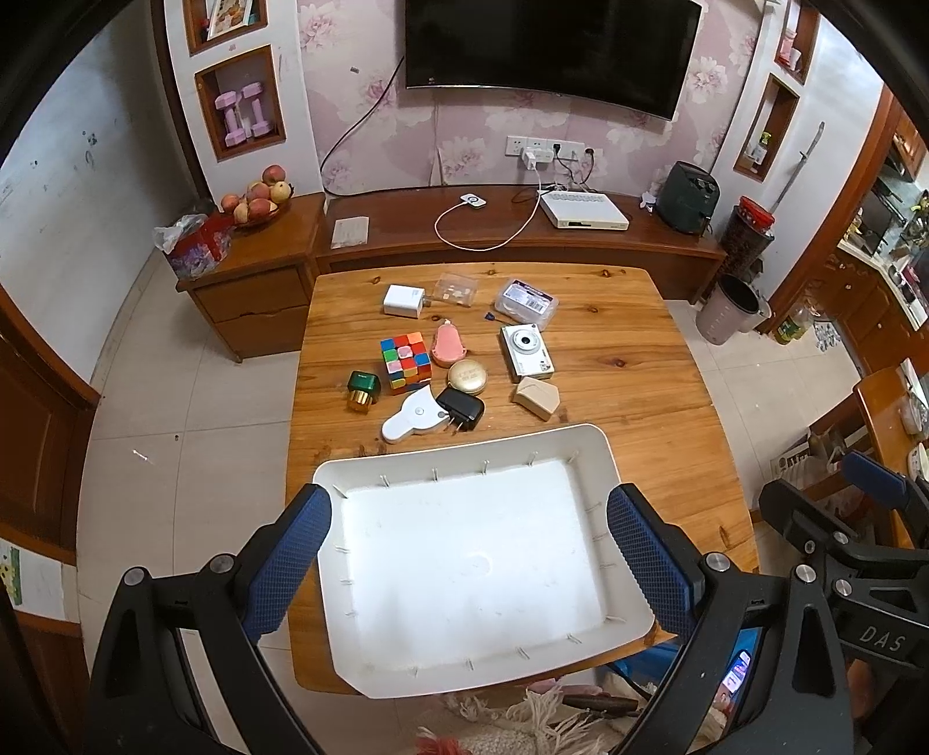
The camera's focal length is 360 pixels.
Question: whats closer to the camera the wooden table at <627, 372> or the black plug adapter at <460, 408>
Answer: The black plug adapter is in front.

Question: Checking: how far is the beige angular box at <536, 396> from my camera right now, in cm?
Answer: 46 cm.

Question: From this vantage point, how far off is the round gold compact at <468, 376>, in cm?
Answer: It's 47 cm away.

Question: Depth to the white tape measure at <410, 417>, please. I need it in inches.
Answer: Approximately 17 in.

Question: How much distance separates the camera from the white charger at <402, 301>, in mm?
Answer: Estimated at 527 mm.

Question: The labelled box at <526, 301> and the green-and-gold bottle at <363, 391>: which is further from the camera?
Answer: The labelled box, it's more distant.

